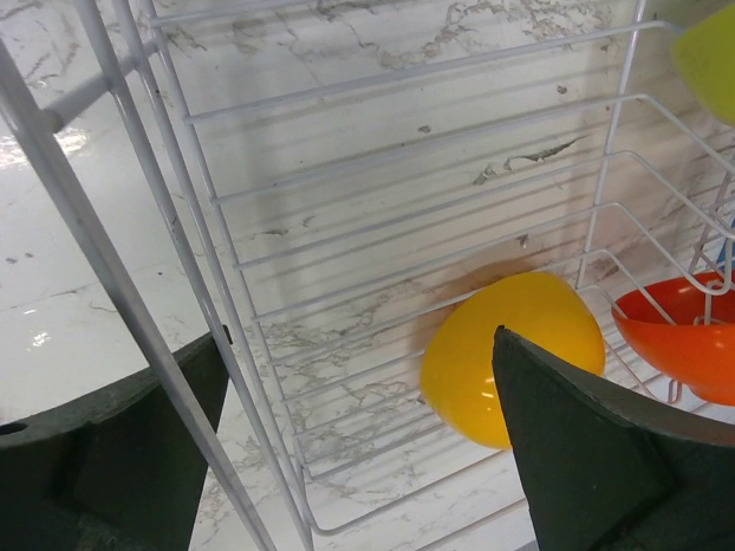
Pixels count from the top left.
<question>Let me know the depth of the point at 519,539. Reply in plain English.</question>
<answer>Around 545 mm.</answer>
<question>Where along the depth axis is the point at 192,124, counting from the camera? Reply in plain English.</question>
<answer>Its depth is about 174 mm.</answer>
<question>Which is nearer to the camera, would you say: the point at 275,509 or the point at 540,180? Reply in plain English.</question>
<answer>The point at 540,180 is in front.</answer>
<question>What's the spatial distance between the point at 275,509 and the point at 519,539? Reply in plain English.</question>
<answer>The distance is about 363 mm.</answer>
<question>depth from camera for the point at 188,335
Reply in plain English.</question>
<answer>Estimated at 222 mm.</answer>
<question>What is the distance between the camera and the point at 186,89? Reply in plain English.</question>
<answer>Somewhere near 167 mm.</answer>
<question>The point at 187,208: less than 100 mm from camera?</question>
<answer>no</answer>
